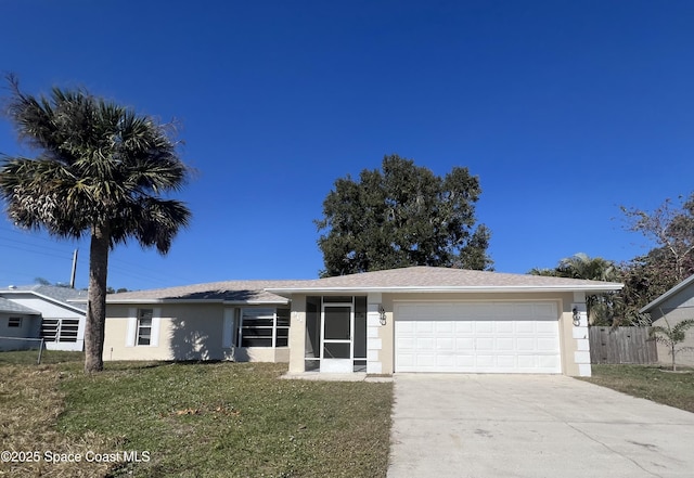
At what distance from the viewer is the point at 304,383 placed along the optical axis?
36.8 feet

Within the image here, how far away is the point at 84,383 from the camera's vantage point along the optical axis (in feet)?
36.2

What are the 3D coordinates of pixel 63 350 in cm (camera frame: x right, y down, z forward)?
(-1557, 613, 2502)

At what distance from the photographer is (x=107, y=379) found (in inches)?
455

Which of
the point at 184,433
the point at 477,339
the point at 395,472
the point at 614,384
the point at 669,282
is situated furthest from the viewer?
the point at 669,282

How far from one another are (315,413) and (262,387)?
3131mm

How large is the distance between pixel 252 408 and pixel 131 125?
32.4 ft

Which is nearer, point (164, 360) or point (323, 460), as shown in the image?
point (323, 460)

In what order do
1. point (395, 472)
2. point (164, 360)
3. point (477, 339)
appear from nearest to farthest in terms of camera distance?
point (395, 472)
point (477, 339)
point (164, 360)

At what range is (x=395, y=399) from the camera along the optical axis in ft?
29.7

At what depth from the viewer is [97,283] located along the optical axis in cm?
1367

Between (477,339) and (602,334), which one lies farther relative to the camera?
(602,334)

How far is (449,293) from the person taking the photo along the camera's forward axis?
1342 centimetres

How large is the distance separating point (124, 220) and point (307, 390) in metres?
8.39

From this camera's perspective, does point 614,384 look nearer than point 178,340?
Yes

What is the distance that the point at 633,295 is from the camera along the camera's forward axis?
976 inches

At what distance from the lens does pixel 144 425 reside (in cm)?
673

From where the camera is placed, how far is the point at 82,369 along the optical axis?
14.2 meters

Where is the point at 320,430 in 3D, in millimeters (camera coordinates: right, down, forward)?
(-380, 2742, 6508)

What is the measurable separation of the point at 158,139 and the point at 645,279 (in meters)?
24.9

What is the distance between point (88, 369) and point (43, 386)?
296 cm

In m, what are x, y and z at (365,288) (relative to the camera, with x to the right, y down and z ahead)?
(0.55, 1.44, 13.13)

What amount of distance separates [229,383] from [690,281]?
17368 millimetres
